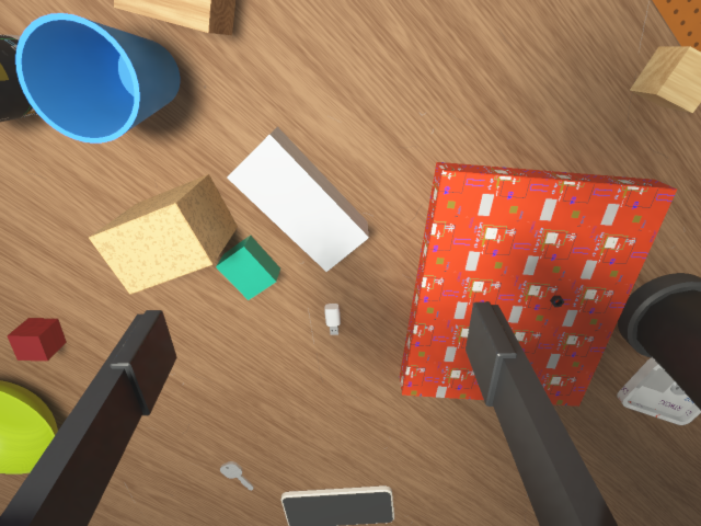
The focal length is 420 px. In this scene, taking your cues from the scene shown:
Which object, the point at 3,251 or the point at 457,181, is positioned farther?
the point at 3,251

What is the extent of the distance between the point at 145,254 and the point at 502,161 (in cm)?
29.2

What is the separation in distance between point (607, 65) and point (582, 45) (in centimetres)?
2.6

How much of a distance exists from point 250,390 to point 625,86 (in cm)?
45.5

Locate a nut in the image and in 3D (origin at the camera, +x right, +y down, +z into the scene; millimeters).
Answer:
(559, 302), at (188, 36, 375)

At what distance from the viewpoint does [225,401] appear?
0.48m

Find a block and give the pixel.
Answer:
(300,199)

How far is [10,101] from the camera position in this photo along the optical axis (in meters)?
0.28

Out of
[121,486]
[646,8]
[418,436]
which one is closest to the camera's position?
[646,8]

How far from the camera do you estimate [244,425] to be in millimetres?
494

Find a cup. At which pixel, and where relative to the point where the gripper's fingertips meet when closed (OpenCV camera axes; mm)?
[92, 77], offset (-169, -153, 142)

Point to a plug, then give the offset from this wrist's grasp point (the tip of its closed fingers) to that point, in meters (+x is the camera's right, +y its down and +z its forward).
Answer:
[332,318], offset (-0.007, 0.030, 0.261)

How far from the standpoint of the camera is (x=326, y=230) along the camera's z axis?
1.114ft

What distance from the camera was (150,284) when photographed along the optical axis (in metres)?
0.32

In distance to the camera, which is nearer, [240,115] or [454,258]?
[240,115]

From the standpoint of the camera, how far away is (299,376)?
1.504 ft

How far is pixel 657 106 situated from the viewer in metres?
0.33

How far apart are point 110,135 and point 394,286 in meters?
0.26

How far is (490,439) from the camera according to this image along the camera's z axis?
1.648ft

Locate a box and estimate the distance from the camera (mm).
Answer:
(167, 235), 298 mm

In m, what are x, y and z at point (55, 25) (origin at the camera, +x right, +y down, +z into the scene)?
(-0.165, -0.133, 0.233)

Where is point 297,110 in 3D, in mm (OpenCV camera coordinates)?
(-42, -122, 331)
